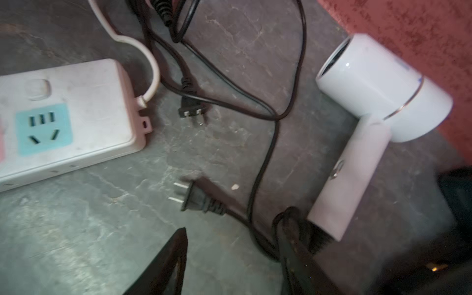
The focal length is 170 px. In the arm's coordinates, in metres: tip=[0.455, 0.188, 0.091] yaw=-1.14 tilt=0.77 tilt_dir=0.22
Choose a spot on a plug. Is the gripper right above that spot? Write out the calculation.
Plug: at (197, 201)
Spot straight below the gripper: (218, 220)
Offset right in the image ~ -0.023 m
Offset up in the image ~ 0.017 m
Image right, in the arm's axes = (cos(yaw), sin(yaw)) = (cos(-1.14), sin(-1.14)) = (0.418, -0.909)
Image up, in the arm's axes = (-sin(yaw), cos(yaw)) = (0.909, 0.418)
Move = offset right * image right + offset up * image up = -0.023 * (0.418, -0.909) + 0.017 * (0.909, 0.418) = (0.006, 0.028) m
Goal = tip + move = (0.455, 0.188) + (0.006, 0.028) = (0.461, 0.216) m
Distance to move = sqrt(0.006**2 + 0.028**2) = 0.029 m
Lined up (within 0.02 m)? 0.029 >= 0.02, so no
